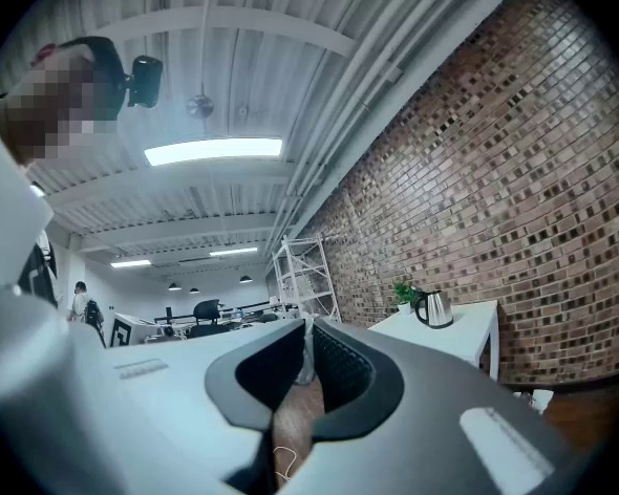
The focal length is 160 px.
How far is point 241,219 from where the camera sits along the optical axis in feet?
10.699

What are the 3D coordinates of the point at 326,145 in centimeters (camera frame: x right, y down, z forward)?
(18.1, -107.2, 147.4)

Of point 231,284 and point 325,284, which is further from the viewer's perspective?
point 231,284

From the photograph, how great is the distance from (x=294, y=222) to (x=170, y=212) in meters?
2.624

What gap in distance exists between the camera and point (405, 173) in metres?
1.120

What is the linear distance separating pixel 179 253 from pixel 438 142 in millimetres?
5872

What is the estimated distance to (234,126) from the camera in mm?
1393

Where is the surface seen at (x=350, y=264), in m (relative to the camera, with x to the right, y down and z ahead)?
(0.528, 0.222, 1.973)

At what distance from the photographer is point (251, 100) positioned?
115.4 cm

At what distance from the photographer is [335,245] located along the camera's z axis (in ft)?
7.419

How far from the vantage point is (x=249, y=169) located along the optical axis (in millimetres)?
1918

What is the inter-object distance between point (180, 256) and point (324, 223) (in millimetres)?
4448

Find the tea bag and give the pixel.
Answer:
(305, 354)

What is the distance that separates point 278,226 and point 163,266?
4108mm

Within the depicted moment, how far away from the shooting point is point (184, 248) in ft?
13.323

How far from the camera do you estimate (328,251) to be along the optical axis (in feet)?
7.982

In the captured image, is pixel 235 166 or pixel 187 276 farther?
pixel 187 276

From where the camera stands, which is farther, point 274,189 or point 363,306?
point 274,189
